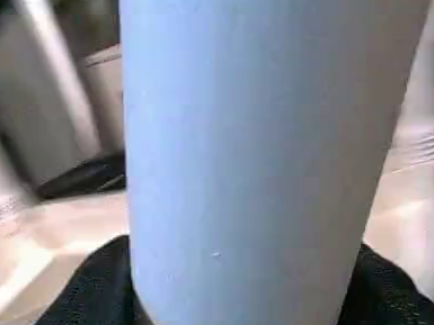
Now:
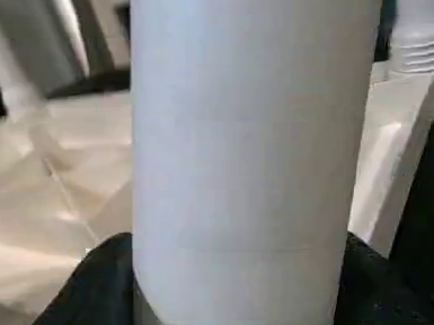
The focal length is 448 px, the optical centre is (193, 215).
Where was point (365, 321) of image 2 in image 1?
on the gripper
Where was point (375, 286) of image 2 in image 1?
on the gripper
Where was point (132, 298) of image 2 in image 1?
on the gripper
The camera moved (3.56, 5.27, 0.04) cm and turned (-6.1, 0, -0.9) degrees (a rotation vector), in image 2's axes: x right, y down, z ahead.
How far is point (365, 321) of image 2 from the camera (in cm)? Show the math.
In image 1: it moves with the camera, so can't triangulate
Depth by eye ≈ 7.2 cm
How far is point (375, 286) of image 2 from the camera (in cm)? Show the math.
In image 1: it moves with the camera, so can't triangulate
Depth by eye ≈ 7.6 cm
